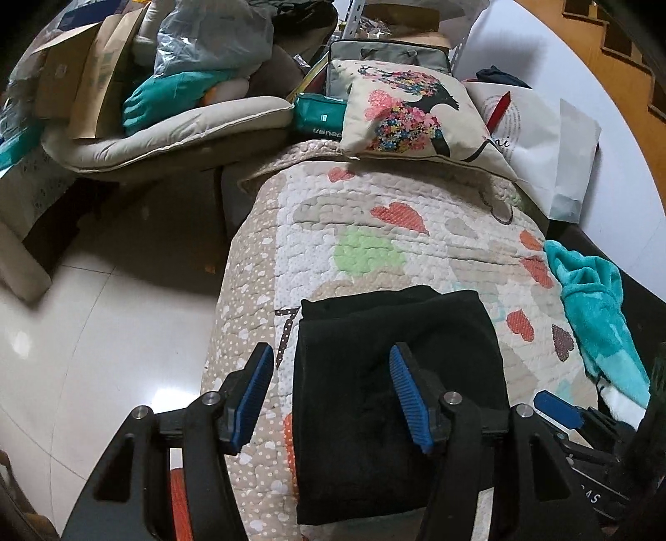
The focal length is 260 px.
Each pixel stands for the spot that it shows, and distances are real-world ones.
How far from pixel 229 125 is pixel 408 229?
1.122ft

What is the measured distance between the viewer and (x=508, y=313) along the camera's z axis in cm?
31.2

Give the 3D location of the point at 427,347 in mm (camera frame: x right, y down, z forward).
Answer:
(69, 49, 173)

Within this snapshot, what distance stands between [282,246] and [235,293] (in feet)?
0.260

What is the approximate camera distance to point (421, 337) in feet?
0.578

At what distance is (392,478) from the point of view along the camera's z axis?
120 millimetres

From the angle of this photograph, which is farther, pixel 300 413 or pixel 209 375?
pixel 209 375

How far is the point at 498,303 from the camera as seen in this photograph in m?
0.322

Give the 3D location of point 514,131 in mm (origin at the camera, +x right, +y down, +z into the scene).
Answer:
(470, -384, 452)

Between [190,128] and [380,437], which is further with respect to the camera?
[190,128]

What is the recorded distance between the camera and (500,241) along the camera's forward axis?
0.422m

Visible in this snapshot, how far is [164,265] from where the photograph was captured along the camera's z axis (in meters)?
0.647

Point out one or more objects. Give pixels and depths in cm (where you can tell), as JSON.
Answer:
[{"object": "quilt", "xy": [375, 217], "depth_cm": 36.6}, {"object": "teal towel", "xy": [595, 316]}, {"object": "flower-print pillow", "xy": [412, 112], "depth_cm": 36.9}, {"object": "white paper bag", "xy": [541, 142]}]

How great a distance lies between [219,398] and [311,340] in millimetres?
95

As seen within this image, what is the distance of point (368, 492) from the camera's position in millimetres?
115

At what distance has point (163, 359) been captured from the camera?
483 millimetres

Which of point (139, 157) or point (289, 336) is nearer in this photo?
point (289, 336)

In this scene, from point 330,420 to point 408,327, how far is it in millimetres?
85
